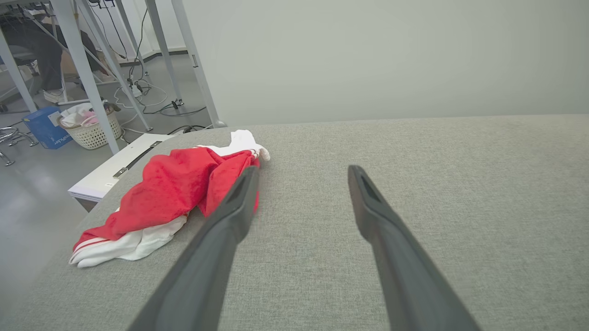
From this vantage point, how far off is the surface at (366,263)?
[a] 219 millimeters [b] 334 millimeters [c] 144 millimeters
a
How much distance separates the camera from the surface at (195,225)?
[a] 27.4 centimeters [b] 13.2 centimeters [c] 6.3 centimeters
a
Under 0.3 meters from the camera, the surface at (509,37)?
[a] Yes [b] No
b
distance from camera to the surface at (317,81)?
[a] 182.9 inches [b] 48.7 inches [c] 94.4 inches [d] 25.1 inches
d
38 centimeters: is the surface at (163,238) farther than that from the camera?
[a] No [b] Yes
a
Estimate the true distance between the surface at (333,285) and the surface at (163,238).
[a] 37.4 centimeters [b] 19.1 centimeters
b
